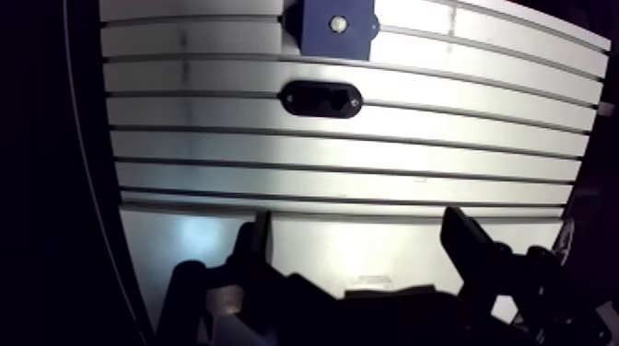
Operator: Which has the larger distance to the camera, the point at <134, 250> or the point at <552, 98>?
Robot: point at <134, 250>
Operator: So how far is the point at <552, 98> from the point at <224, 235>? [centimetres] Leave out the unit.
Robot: 56.5
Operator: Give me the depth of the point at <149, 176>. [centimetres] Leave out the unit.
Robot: 49.6
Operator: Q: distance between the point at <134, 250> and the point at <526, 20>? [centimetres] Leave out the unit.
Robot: 71.5
